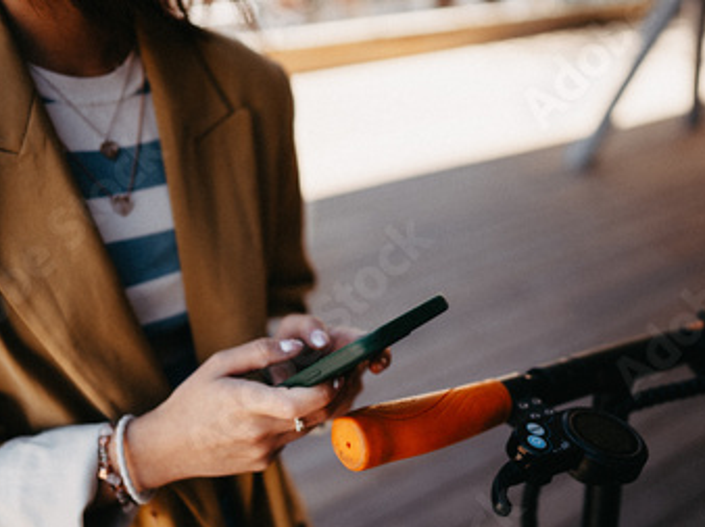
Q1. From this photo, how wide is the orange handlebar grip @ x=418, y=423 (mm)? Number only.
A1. 40

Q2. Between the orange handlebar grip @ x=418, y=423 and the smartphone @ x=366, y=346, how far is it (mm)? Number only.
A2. 80

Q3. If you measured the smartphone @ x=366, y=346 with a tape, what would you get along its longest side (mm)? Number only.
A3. 125

